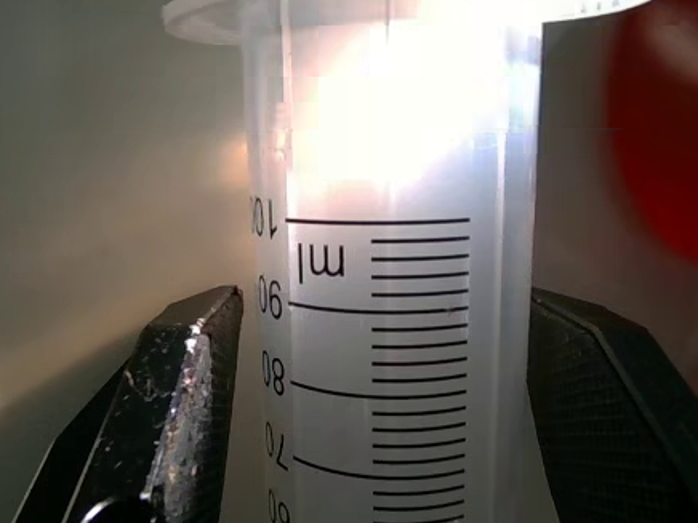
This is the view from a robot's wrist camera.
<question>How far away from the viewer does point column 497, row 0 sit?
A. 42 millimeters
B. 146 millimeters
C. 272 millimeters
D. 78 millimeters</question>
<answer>D. 78 millimeters</answer>
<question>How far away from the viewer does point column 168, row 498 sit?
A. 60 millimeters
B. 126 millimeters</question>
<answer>A. 60 millimeters</answer>
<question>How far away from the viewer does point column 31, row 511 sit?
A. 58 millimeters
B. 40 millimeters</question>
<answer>A. 58 millimeters</answer>
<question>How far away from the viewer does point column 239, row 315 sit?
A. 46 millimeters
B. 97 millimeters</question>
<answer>B. 97 millimeters</answer>
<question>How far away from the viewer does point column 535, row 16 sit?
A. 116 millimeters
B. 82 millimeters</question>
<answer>B. 82 millimeters</answer>
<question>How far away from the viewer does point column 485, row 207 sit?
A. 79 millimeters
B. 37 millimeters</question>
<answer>A. 79 millimeters</answer>
